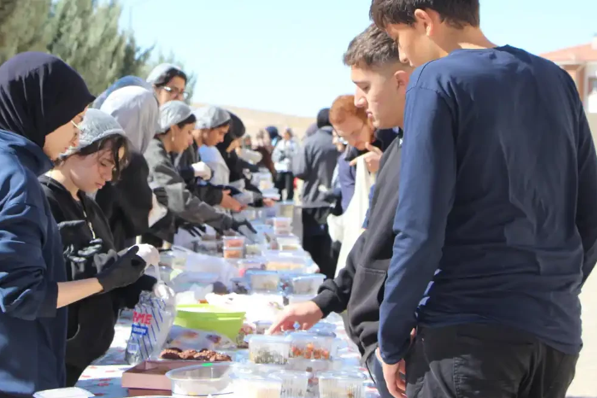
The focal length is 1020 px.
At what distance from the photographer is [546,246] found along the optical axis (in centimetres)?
235

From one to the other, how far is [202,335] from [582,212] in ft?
5.23

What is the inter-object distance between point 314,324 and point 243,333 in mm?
324

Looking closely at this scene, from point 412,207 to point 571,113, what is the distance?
19.9 inches

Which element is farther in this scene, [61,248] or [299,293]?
[299,293]

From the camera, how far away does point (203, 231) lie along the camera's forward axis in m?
7.01

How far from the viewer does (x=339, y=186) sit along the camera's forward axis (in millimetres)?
8902

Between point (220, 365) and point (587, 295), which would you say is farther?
point (587, 295)

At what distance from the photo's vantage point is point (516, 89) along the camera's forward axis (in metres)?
2.35

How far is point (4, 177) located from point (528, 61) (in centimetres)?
134

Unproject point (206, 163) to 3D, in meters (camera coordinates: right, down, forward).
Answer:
(-0.76, -0.29, 8.39)

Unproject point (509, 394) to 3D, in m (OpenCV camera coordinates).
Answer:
(0.47, 0.43, 2.31)

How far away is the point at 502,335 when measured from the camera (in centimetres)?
229

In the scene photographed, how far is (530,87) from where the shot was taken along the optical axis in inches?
93.1

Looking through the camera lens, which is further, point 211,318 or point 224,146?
point 224,146

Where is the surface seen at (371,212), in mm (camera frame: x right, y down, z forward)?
(206, 38, 2906)

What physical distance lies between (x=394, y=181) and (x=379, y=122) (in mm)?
327

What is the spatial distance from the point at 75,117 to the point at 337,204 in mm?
6032

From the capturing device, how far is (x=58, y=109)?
2.79 metres

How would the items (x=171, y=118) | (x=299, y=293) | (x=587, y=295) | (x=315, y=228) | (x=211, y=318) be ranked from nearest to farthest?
(x=211, y=318) < (x=299, y=293) < (x=171, y=118) < (x=315, y=228) < (x=587, y=295)

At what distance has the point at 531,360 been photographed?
7.63ft

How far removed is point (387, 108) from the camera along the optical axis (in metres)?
3.05

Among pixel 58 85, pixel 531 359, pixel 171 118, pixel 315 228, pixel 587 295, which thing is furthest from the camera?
pixel 587 295
